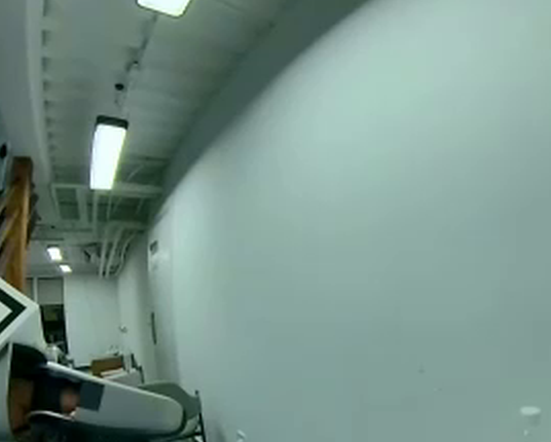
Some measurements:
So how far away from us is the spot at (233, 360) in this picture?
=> 159 cm
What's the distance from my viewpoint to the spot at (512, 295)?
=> 47 cm
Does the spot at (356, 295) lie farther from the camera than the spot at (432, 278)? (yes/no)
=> yes
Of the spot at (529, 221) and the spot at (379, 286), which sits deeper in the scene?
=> the spot at (379, 286)
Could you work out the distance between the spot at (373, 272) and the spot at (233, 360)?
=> 110 cm
